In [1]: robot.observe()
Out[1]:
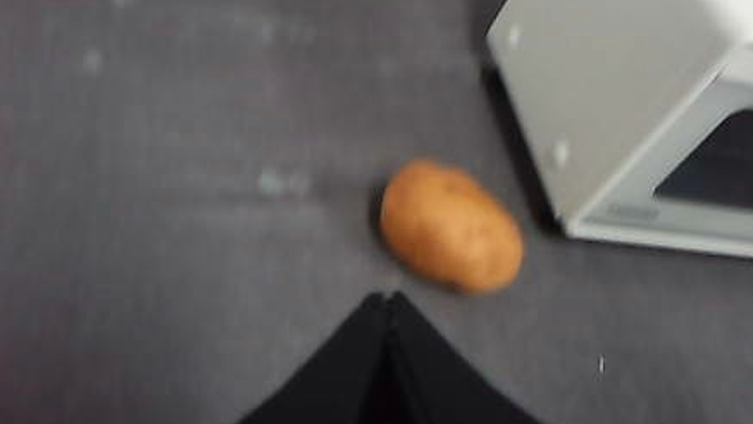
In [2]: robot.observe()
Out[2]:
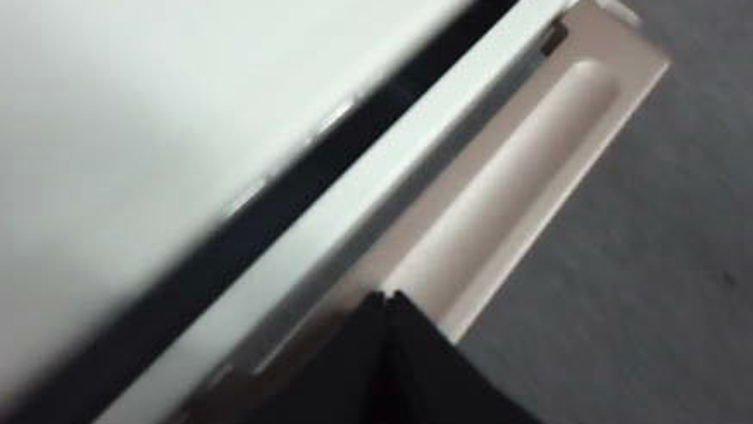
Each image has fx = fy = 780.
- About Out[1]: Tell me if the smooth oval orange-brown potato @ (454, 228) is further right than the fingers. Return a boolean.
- true
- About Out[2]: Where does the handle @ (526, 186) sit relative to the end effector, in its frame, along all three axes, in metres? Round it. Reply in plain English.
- To get to the handle @ (526, 186): 0.03m right, 0.01m up and 0.03m forward.
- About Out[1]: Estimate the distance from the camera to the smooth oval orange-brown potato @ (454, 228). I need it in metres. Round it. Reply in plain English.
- Looks like 0.45m.
